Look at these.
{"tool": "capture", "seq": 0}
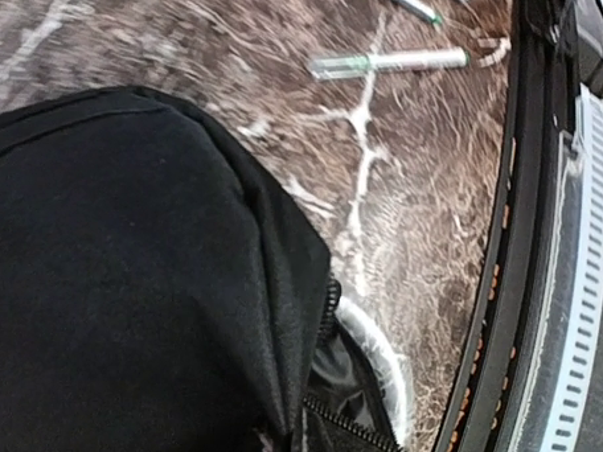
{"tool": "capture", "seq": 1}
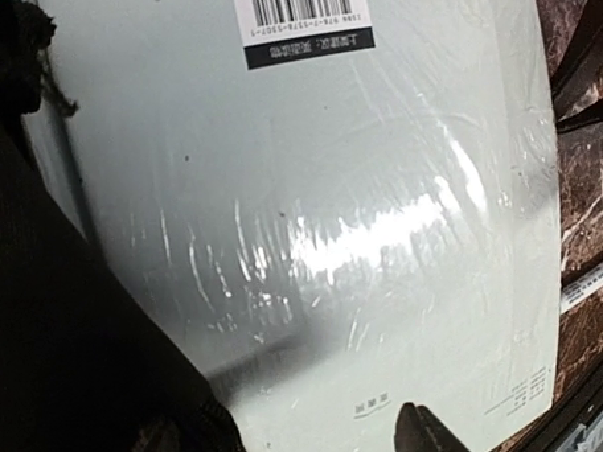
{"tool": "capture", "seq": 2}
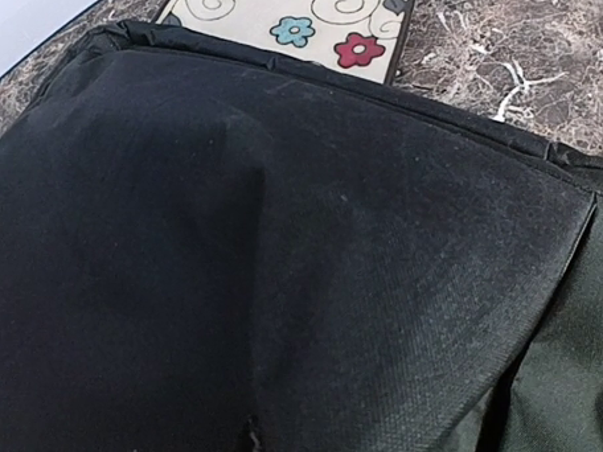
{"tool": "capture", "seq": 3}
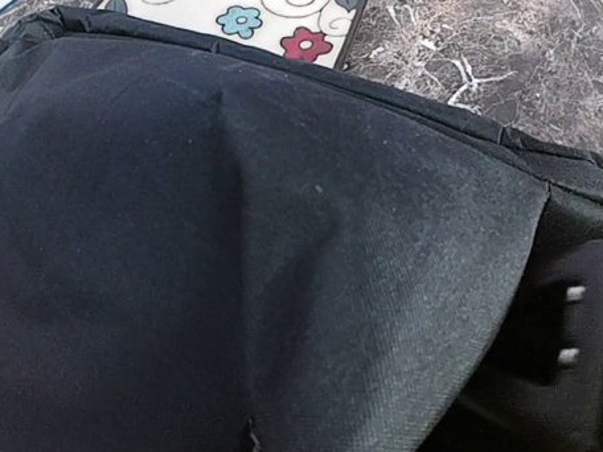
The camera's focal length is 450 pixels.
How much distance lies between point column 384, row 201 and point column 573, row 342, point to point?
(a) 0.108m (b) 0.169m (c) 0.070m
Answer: (c)
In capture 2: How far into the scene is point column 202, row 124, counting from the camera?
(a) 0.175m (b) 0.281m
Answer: (a)
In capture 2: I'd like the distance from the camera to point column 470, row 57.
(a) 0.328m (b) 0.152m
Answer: (a)
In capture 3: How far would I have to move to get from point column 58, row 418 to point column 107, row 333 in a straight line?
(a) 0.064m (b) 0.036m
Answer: (b)
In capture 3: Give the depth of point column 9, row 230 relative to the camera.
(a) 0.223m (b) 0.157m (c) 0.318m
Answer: (b)
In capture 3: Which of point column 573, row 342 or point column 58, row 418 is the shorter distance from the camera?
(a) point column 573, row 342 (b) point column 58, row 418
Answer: (a)
